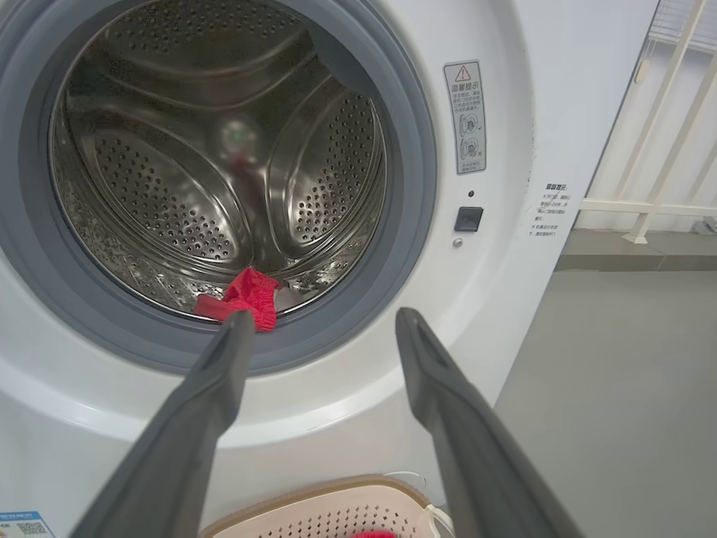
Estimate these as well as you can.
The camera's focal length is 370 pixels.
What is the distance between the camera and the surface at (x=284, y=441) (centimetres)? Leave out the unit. 37.2
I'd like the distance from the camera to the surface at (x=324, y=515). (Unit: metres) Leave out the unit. 0.418
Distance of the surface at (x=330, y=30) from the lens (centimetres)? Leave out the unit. 22.1
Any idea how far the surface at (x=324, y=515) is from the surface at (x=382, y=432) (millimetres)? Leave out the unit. 124
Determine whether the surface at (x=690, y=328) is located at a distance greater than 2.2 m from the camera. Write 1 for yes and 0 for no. 0
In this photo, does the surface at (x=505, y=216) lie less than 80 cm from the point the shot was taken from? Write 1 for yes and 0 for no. 1
